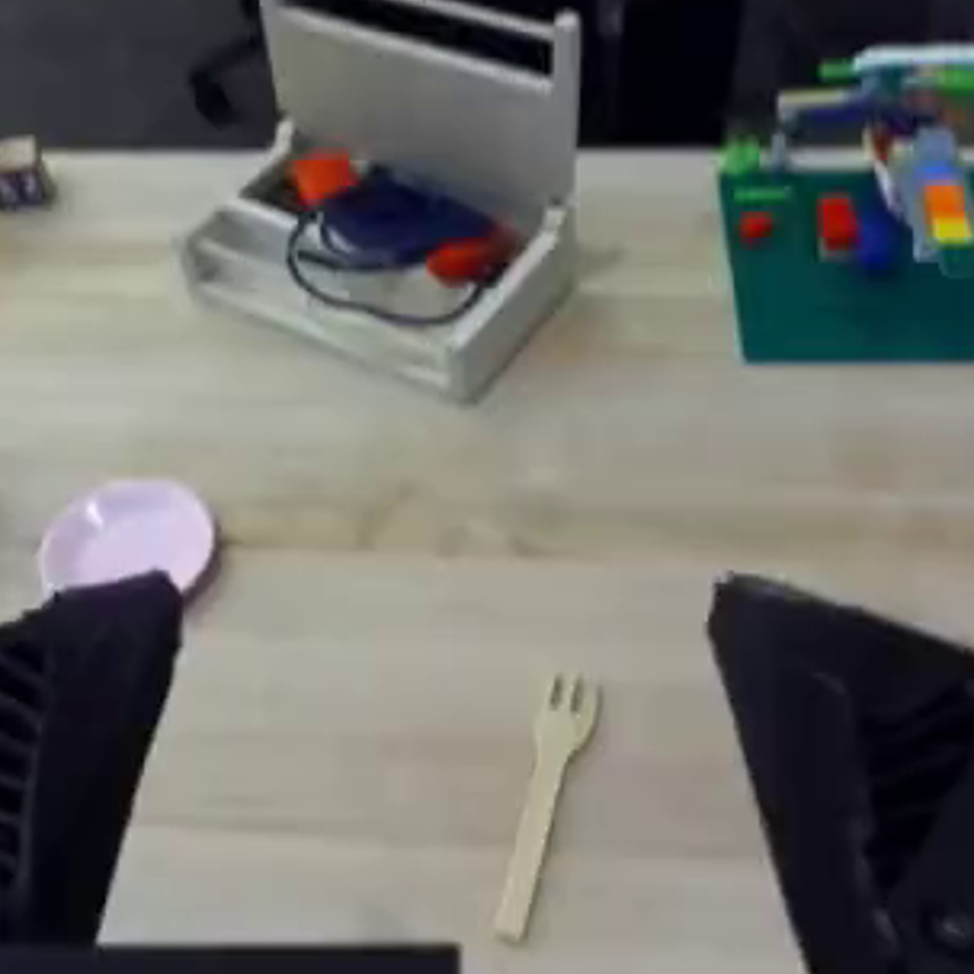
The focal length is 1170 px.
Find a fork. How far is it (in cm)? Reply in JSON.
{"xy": [565, 722], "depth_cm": 46.6}
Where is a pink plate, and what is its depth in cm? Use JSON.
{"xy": [129, 530], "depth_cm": 54.2}
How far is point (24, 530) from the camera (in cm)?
55.2
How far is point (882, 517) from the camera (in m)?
0.526
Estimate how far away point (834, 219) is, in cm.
63.0
